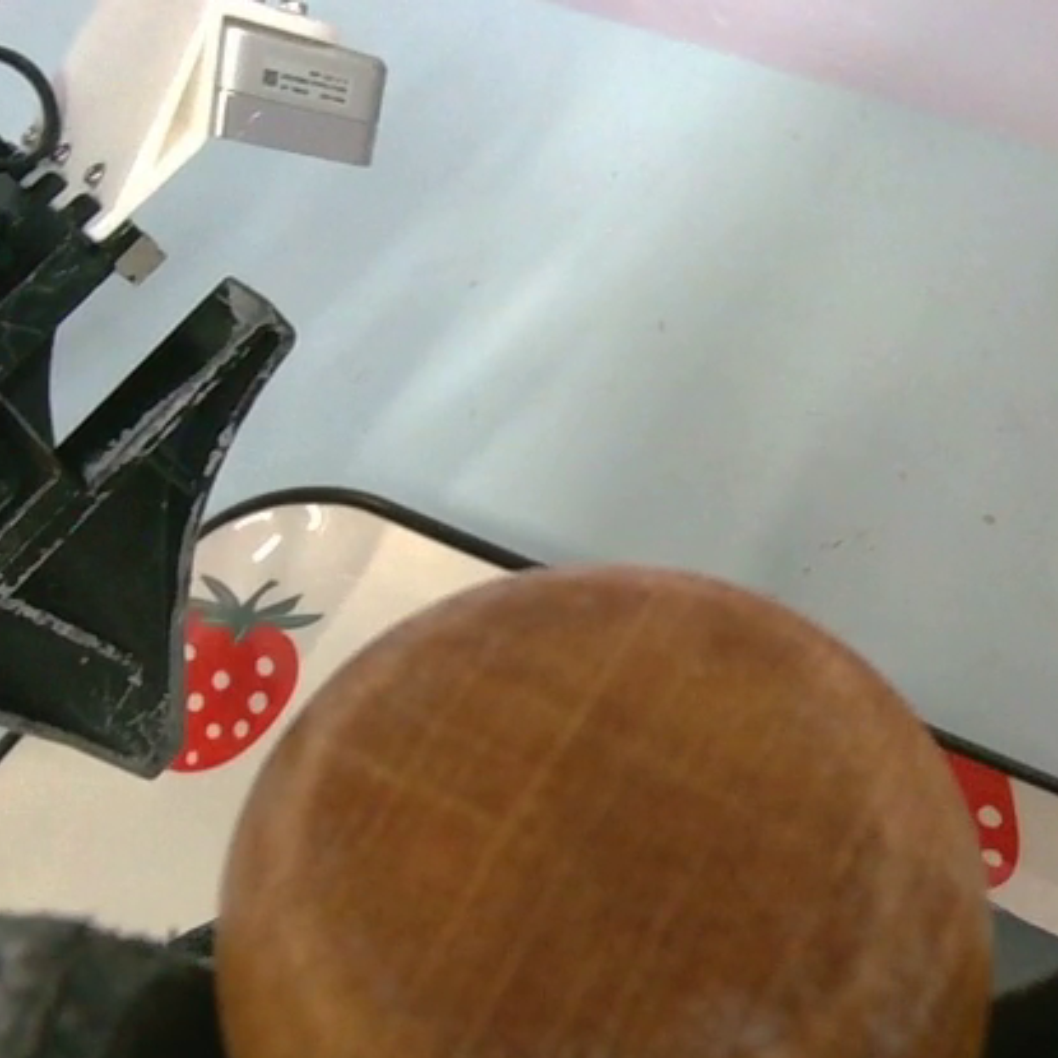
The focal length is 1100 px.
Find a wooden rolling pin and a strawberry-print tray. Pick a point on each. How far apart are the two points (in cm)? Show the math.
Wooden rolling pin: at (602, 929), depth ≈ 6.1 cm
Strawberry-print tray: at (93, 842), depth ≈ 28.3 cm
Offset in the image plane ≈ 14.4 cm
Depth offset = 28.3 − 6.1 = 22.2 cm
Distance = √(offset in the image plane² + depth offset²) = √(14.4² + 22.2²) = 26.5 cm
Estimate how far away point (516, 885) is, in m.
0.063
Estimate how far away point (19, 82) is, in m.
0.498
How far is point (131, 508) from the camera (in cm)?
22.5
